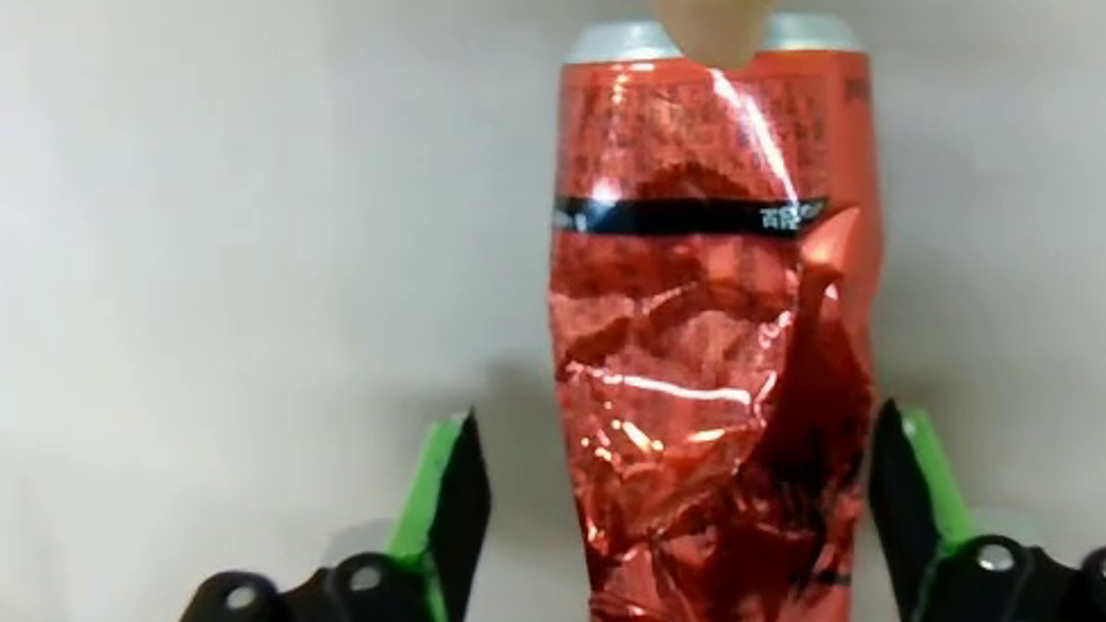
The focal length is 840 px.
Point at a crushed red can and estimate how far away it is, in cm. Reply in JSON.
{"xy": [718, 221], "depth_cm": 12.0}
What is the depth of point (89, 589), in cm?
20.1
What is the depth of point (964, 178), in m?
0.156
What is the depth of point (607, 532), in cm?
12.9
